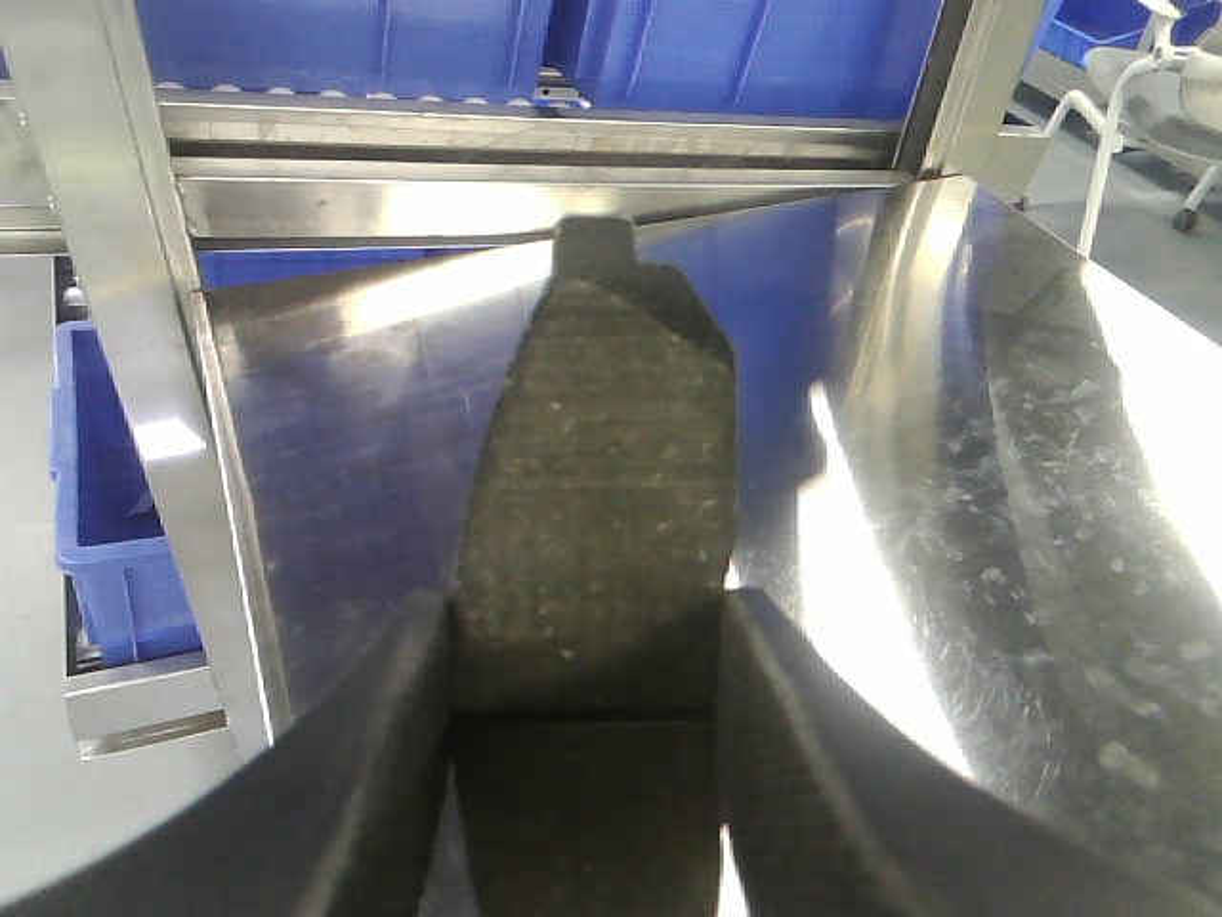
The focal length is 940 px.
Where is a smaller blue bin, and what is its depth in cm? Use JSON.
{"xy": [111, 549], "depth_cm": 77.8}
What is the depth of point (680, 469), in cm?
11.3
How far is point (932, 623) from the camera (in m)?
0.423
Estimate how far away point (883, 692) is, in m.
0.394
